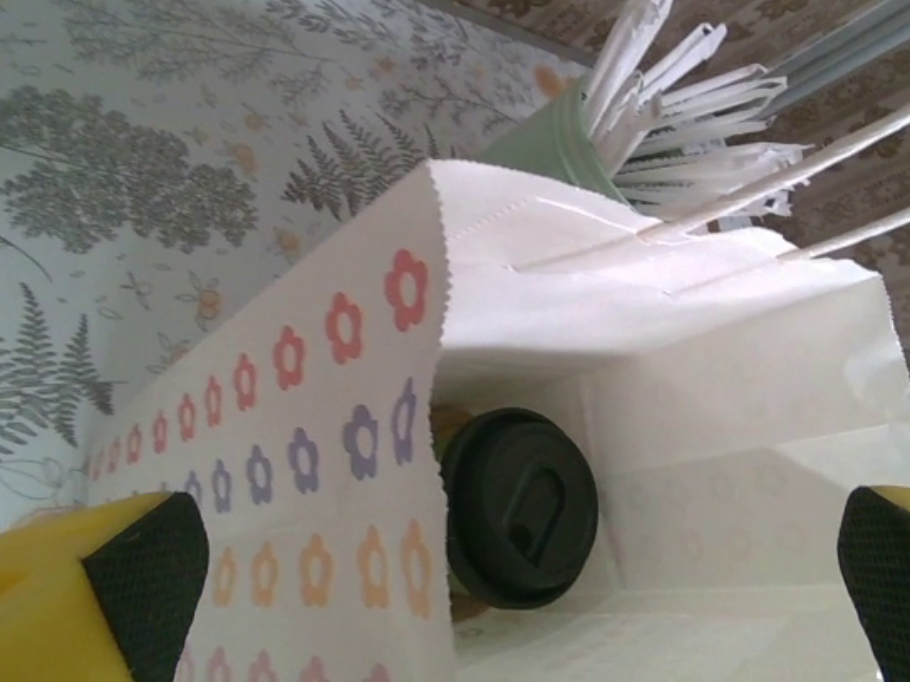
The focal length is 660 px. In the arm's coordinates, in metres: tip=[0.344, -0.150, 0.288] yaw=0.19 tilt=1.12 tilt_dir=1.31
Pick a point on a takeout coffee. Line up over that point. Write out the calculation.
Takeout coffee: at (520, 506)
Going straight down, the gripper lands at: (399, 541)
Offset right in the image ≈ 0.132 m
Offset up in the image ≈ 0.034 m
Image right, in the arm's axes = (cos(yaw), sin(yaw)) = (cos(0.19), sin(0.19)) = (0.982, 0.189)
Image up, in the arm's axes = (-sin(yaw), cos(yaw)) = (-0.189, 0.982)
Move = offset right × image right + offset up × image up = 0.132 × (0.982, 0.189) + 0.034 × (-0.189, 0.982) = (0.123, 0.058) m
Target = tip + move = (0.344, -0.150) + (0.123, 0.058) = (0.467, -0.092) m
Length of the move = √(0.123² + 0.058²) = 0.136 m
Lined up already (within 0.02 m)? 0.136 ≥ 0.02, so no
